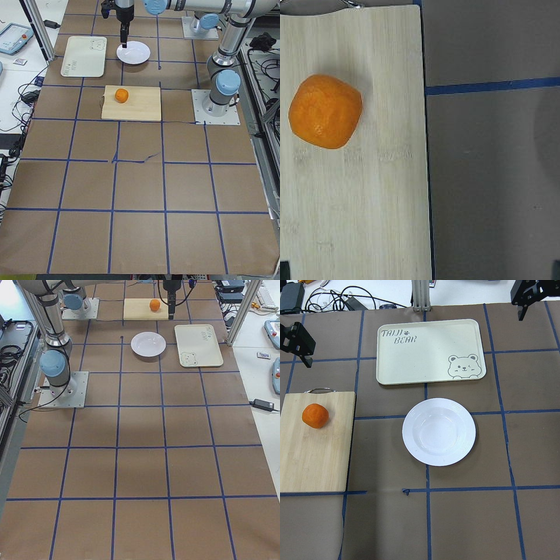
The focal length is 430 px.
distance between pixel [491, 63] and pixel [430, 151] (millimetres) = 121
distance between pixel [415, 263] and the orange at [325, 110] (millimetres) = 223
distance between pixel [326, 114] and pixel [487, 82] (millimetres) = 191
